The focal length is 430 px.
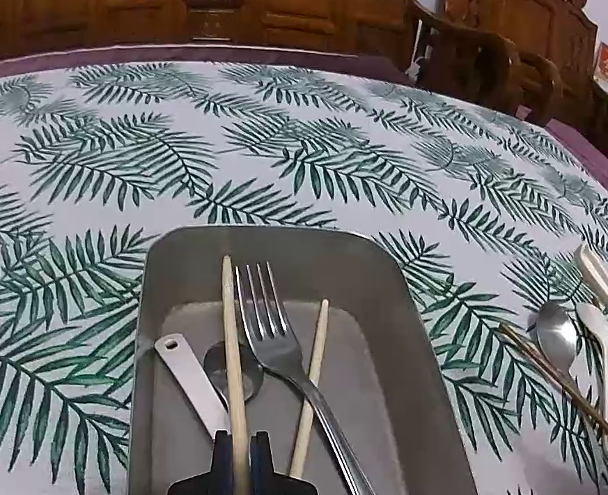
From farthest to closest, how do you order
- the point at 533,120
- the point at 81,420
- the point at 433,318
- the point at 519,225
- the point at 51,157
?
the point at 533,120, the point at 519,225, the point at 51,157, the point at 433,318, the point at 81,420

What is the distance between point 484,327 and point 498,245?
0.11m

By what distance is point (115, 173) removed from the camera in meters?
0.33

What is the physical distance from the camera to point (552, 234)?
40.9 cm

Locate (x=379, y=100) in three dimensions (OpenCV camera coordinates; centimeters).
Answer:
(11.2, -21.4, 58.8)

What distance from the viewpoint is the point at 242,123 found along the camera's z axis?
1.422 feet

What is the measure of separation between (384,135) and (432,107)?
0.20 metres

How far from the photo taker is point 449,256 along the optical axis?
0.33 m

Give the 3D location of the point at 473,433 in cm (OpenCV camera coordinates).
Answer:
(9.7, 9.6, 20.7)

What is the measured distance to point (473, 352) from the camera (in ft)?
0.83

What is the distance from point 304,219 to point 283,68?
39.8 centimetres

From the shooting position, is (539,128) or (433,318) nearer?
(433,318)

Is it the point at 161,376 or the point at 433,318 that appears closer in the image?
the point at 161,376

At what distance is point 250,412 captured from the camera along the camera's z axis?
188mm

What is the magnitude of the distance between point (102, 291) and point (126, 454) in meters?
0.10

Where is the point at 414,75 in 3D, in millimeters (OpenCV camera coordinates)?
(321, -499, 1134)

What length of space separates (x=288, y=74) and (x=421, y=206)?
0.34 meters

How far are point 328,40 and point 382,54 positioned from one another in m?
0.17

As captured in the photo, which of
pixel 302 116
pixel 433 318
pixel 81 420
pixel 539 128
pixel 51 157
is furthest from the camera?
pixel 539 128

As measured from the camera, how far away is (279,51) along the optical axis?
3.654 feet

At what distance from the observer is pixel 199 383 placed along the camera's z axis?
17.4cm

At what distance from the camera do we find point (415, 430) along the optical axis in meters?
0.18

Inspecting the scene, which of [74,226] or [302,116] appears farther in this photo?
[302,116]
